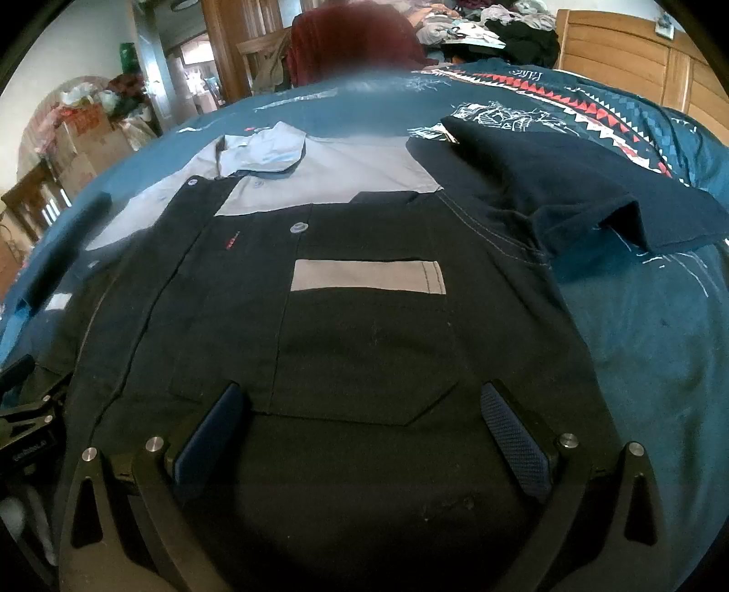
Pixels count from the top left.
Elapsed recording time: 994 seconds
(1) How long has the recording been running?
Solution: 994 seconds
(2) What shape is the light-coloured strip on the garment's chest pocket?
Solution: A long, thin rectangle
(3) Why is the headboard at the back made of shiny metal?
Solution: It isn't metal; the headboard looks like light brown wood.
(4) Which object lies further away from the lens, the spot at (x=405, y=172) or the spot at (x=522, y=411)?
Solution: spot at (x=405, y=172)
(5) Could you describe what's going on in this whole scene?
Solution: A dark shirt with pale panels across the shoulders is spread out on a bed with a patterned blue-green cover, and gripper fingers reach in from the bottom of the view. Behind it are a wooden headboard, a pile of clothes and a dark red item. Cardboard boxes and other clutter sit off to the left near a doorway.
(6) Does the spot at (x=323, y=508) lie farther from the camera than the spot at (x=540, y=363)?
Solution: no
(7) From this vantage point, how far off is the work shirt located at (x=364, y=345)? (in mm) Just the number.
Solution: 112
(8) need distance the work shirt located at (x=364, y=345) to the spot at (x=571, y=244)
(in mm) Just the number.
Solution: 132
